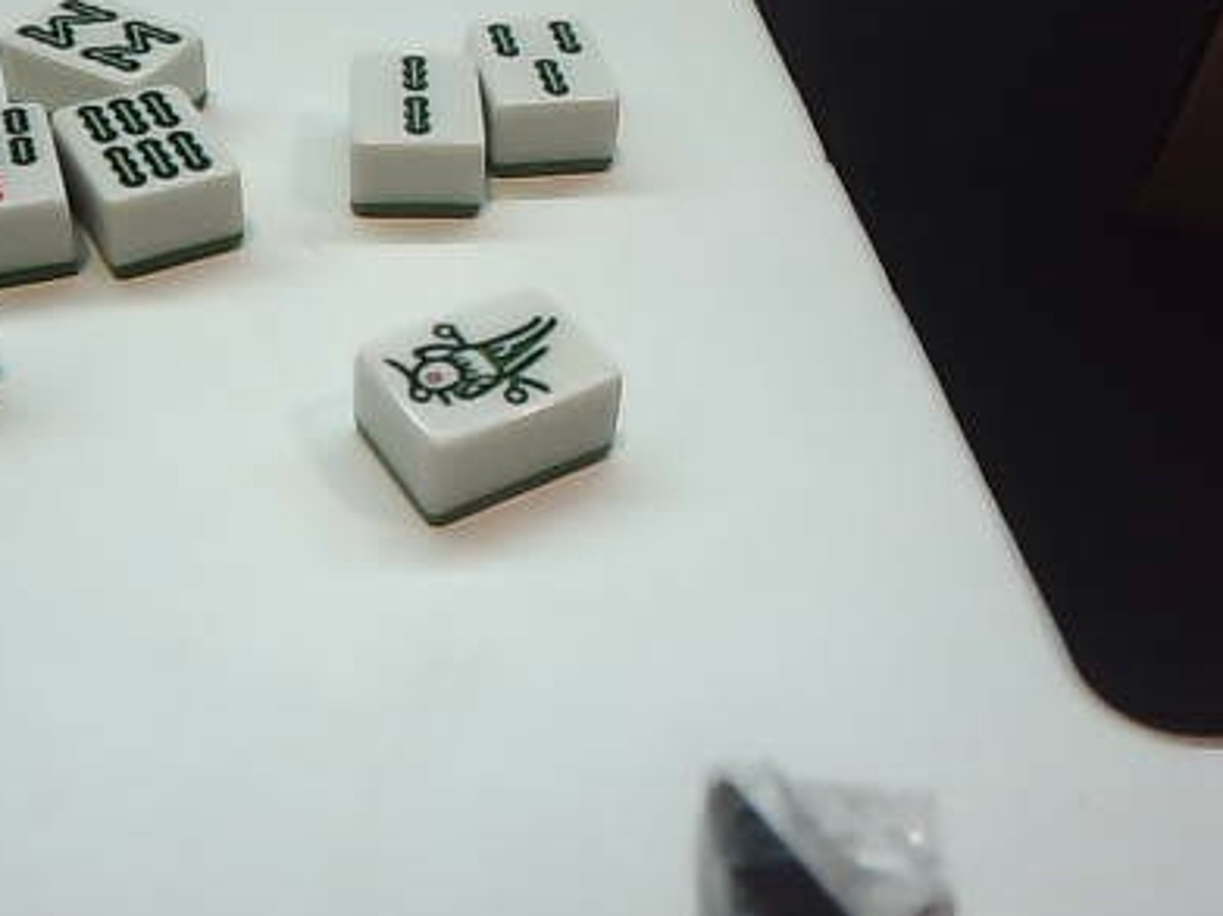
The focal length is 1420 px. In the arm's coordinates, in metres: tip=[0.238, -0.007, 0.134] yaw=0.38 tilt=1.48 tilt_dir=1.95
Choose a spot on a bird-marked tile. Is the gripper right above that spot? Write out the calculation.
Bird-marked tile: pixel (489, 404)
Spot straight below the gripper: below the picture
Offset right in the picture: about 0.023 m
Offset up in the picture: about 0.148 m
Picture right, in the arm's axes = (cos(yaw), sin(yaw)) = (cos(0.38), sin(0.38)) = (0.929, 0.371)
Picture up, in the arm's axes = (-sin(yaw), cos(yaw)) = (-0.371, 0.929)
Move = offset right * picture right + offset up * picture up = 0.023 * (0.929, 0.371) + 0.148 * (-0.371, 0.929) = (-0.034, 0.146) m
Goal = tip + move = (0.238, -0.007) + (-0.034, 0.146) = (0.204, 0.139) m
Length of the move = sqrt((-0.034)^2 + 0.146^2) = 0.150 m
Lined up (within 0.02 m)? 0.150 >= 0.02, so no
